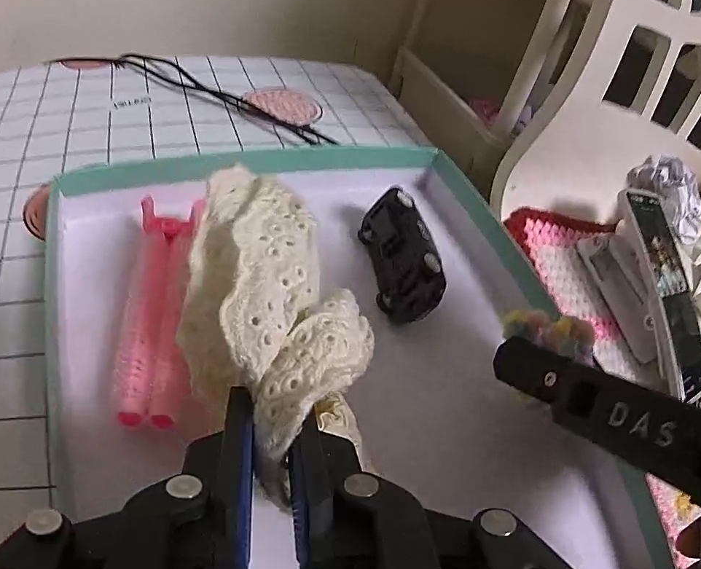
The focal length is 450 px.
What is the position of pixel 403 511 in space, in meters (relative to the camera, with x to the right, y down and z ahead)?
(0.011, 0.040, 0.071)

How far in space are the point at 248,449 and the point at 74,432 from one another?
96mm

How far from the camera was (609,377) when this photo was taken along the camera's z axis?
103mm

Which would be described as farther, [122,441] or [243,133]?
[243,133]

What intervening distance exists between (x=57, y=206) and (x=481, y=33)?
1.771 ft

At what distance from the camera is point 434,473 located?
0.17m

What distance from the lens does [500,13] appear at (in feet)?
1.59

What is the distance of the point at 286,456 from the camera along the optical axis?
0.10 meters

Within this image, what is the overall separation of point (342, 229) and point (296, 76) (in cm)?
21.0

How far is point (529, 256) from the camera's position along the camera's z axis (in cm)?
30.9

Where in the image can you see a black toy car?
[404,266]

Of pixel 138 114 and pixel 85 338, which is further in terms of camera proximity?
pixel 138 114

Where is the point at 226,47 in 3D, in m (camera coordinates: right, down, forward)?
(-0.125, -0.262, 0.430)

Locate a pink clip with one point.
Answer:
(152, 317)

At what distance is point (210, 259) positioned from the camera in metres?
0.12

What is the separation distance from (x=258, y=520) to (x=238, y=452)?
0.252 feet

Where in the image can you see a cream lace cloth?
[265, 295]

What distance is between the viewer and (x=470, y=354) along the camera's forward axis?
0.22 m

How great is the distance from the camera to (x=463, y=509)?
0.552 ft
